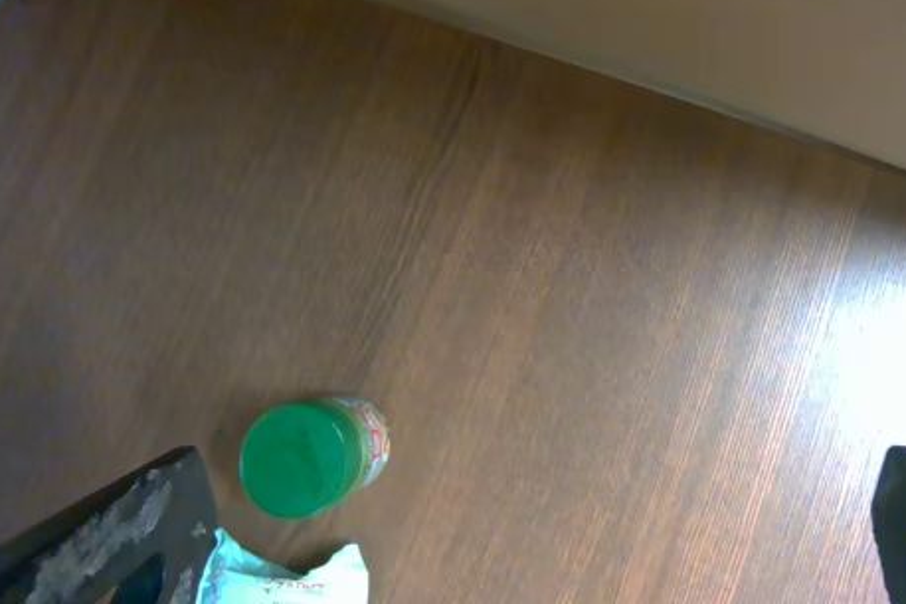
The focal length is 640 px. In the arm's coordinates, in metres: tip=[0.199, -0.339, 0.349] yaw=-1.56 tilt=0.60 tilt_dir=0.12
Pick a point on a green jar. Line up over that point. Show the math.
Green jar: at (319, 442)
Going straight down, the gripper lands at: (588, 384)
Offset right in the picture ~ -0.154 m
Offset up in the picture ~ -0.032 m
Picture right, in the arm's axes = (cos(yaw), sin(yaw)) = (cos(-1.56), sin(-1.56)) = (0.011, -1.000)
Picture up, in the arm's axes = (-sin(yaw), cos(yaw)) = (1.000, 0.011)
Move = offset right * picture right + offset up * picture up = -0.154 * (0.011, -1.000) + (-0.032) * (1.000, 0.011) = (-0.034, 0.154) m
Goal = tip + move = (0.199, -0.339) + (-0.034, 0.154) = (0.165, -0.185) m
Distance to move = sqrt((-0.034)**2 + 0.154**2) = 0.158 m
Lined up to begin with (within 0.02 m)? 0.158 >= 0.02, so no
